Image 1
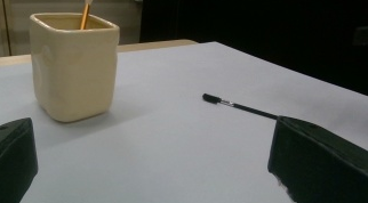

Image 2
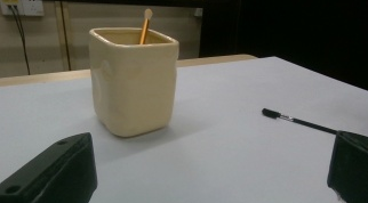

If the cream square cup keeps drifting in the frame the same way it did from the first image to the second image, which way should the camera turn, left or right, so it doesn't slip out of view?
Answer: right
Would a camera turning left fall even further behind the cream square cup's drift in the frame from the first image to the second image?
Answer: yes
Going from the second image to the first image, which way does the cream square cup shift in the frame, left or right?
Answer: left
